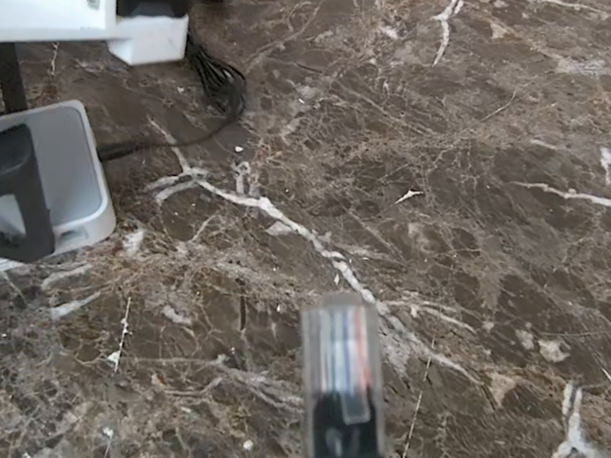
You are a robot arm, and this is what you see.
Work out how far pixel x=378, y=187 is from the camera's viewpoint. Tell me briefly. That's 341 mm.
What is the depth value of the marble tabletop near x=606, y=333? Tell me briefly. 304 mm from the camera.
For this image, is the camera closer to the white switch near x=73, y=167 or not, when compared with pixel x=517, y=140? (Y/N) Y.
